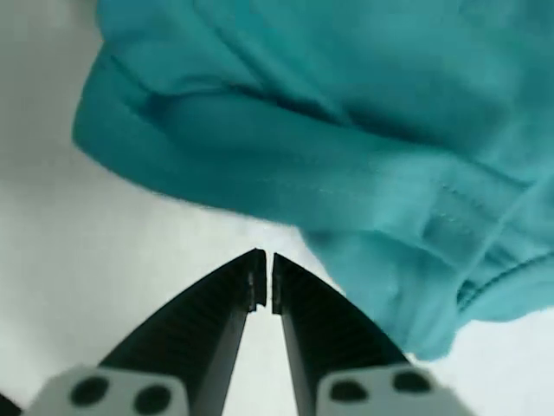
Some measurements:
The point at 126,234 farther than the point at 449,112 by?
=> 35mm.
The point at 368,257 farther than the point at 200,30 by?
=> 31mm.
The point at 27,223 farther than the point at 354,114 by?
=> 31mm.
What is the distance between the camera and the point at 3,139?
=> 139mm.
What's the distance between the point at 200,30 and the point at 27,223?
=> 106mm.
Measure how far the point at 126,234 and the point at 354,114 are from each other.
=> 99mm.
